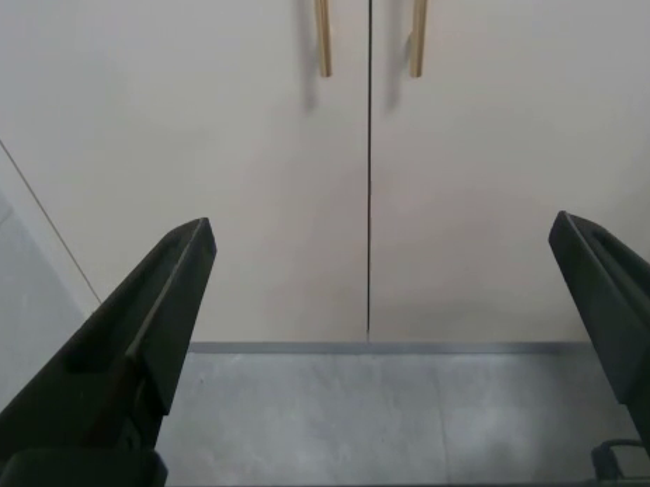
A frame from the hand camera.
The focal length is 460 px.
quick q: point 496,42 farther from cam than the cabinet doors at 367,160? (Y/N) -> N
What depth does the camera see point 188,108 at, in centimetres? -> approximately 45.5 cm
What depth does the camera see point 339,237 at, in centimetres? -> approximately 57.2 cm
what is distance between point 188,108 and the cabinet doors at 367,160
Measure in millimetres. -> approximately 185 mm
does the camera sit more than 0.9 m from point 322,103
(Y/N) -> N
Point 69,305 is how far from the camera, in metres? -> approximately 0.671 m
